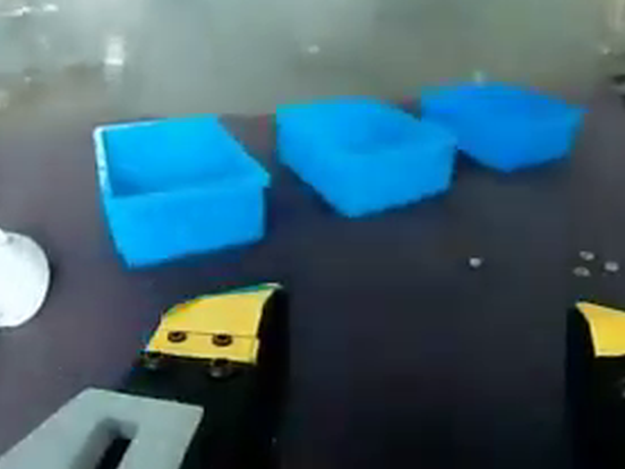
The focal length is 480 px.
**How far off is point (105, 307) from whoever took this picture (centimeters)?**
29.9cm, roughly.

**nearer the camera? point (456, 431) or point (331, 234)**
The closer one is point (456, 431).

**Range to point (324, 395) (centimeters)?**
Maybe 23.8cm.

**Kindly provide the distance between point (331, 234) and point (105, 307). [centimeters]**
It's about 18.2cm.

**Checking: how far is point (146, 26) from my camera right now (centimeters)?**
About 56.5cm.

**Point (614, 139) or point (531, 143): which one is farther away from the camera?**
It would be point (614, 139).

